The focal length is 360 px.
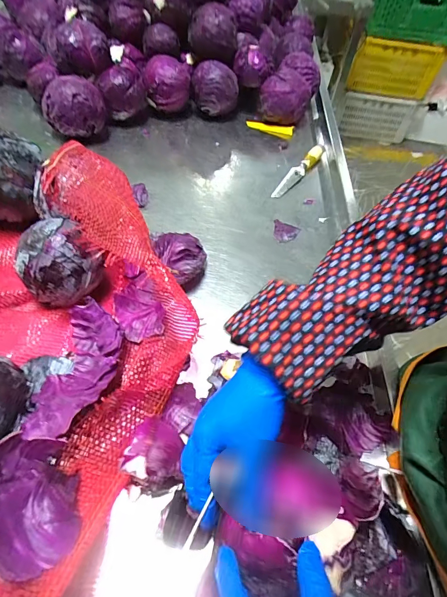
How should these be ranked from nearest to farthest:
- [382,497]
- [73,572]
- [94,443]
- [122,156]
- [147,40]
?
[73,572]
[382,497]
[94,443]
[122,156]
[147,40]

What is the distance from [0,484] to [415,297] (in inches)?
14.18

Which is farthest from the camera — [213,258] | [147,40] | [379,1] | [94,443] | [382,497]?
[379,1]

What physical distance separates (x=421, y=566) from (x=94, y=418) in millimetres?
340

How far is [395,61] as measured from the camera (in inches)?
89.14

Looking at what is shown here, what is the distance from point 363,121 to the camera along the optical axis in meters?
2.508

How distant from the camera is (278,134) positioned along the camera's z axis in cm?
86.5

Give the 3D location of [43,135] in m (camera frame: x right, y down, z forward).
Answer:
(-0.393, -0.356, 0.791)

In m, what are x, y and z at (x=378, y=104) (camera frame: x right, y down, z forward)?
(1.047, -1.310, 2.450)

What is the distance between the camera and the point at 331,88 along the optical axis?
2470 mm

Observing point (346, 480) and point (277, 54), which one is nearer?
point (346, 480)

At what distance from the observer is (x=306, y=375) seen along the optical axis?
10.41 inches

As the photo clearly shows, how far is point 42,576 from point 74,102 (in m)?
0.752

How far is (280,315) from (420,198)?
144 millimetres

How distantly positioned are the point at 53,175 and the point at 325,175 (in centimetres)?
53.6

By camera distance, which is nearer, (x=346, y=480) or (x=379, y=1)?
(x=346, y=480)

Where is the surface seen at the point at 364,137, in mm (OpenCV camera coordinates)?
(1000, -1141, 2572)

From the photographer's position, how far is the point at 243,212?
2.236 ft

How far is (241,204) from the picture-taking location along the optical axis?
0.690 metres

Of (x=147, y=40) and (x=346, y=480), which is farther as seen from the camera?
(x=147, y=40)

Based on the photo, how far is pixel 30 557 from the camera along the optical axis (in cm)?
27.4

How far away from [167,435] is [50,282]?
235 millimetres

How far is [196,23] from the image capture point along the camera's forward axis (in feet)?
2.608
